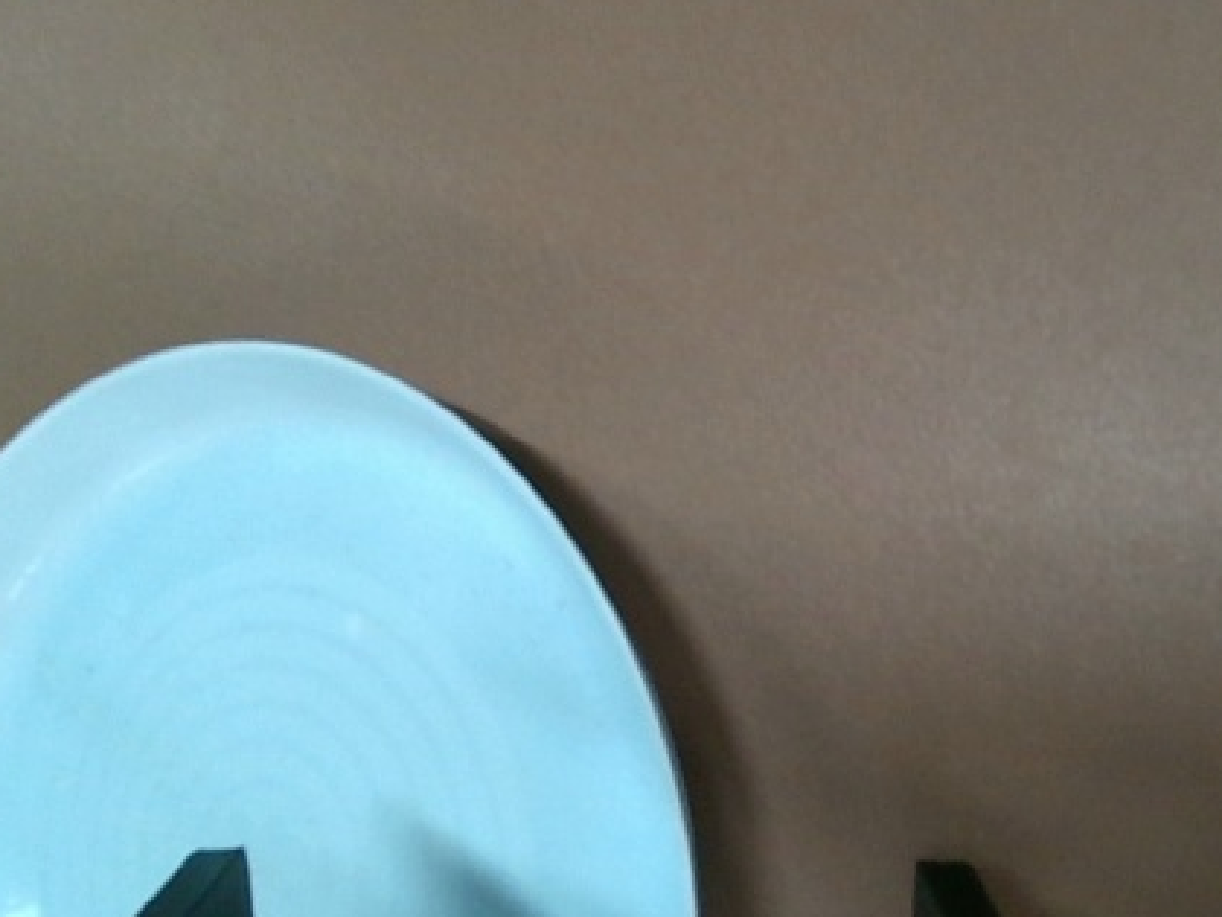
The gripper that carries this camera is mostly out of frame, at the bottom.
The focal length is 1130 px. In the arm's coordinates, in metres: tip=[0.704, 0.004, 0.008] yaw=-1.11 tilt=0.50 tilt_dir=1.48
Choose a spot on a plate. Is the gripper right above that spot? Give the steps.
Plate: at (248, 604)
Spot straight below the gripper: (600, 883)
Gap right in the picture ≈ -0.073 m
Gap up in the picture ≈ 0.043 m
Picture right, in the arm's axes = (cos(yaw), sin(yaw)) = (cos(-1.11), sin(-1.11)) = (0.445, -0.896)
Picture up, in the arm's axes = (-sin(yaw), cos(yaw)) = (0.896, 0.445)
Move = gap right × picture right + gap up × picture up = -0.073 × (0.445, -0.896) + 0.043 × (0.896, 0.445) = (0.006, 0.085) m
Target = tip + move = (0.704, 0.004) + (0.006, 0.085) = (0.710, 0.089) m
Length of the move = √(0.006² + 0.085²) = 0.085 m
Lined up (within 0.02 m)? 0.085 ≥ 0.02, so no
